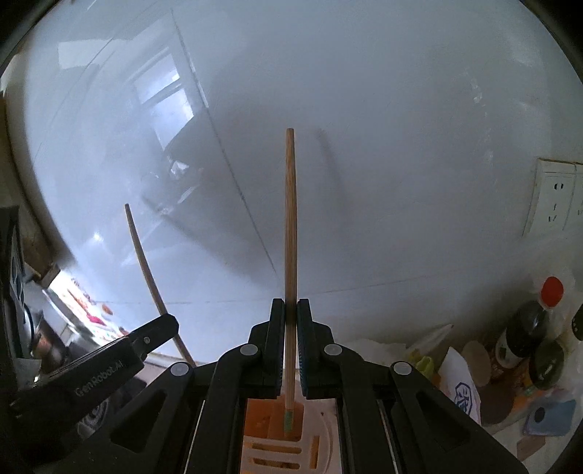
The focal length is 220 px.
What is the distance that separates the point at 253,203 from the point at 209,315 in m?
0.185

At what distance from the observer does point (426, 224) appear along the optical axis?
16.0 cm

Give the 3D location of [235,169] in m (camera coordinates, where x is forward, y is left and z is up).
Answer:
(0.155, 0.041, 0.057)

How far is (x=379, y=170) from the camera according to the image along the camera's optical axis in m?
0.141

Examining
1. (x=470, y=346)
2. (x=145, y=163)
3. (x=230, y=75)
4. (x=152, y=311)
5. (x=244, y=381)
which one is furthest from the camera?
(x=152, y=311)

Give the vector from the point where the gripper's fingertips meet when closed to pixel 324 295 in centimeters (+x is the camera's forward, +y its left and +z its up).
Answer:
(9.4, -3.2, -1.2)

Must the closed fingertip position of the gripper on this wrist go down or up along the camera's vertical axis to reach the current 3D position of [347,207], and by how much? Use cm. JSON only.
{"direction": "up", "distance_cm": 6.6}

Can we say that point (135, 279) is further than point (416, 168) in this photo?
Yes

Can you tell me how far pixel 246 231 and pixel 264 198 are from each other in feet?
0.117

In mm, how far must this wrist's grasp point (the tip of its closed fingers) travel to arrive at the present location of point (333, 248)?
76

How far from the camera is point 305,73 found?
108 millimetres

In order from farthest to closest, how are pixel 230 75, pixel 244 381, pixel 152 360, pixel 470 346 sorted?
pixel 152 360 → pixel 470 346 → pixel 230 75 → pixel 244 381

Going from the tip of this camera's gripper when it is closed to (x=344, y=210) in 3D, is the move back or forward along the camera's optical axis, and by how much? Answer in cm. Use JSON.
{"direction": "forward", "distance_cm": 3.5}

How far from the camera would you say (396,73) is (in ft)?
0.321

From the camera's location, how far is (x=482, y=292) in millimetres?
194

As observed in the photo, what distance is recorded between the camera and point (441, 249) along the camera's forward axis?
0.561ft

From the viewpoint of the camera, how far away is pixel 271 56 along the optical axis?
102 millimetres

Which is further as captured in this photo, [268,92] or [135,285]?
[135,285]

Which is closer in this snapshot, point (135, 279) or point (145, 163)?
point (145, 163)

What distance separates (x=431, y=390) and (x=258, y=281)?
189 millimetres

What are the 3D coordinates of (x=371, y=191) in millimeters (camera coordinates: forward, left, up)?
(152, -58, 40)

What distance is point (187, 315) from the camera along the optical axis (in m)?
0.292

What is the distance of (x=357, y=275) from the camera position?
20.2cm

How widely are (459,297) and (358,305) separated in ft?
0.414

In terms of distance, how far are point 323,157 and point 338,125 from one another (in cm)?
2.5

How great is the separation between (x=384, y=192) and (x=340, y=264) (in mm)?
76

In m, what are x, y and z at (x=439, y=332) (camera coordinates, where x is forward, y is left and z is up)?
(0.239, -0.199, -0.115)
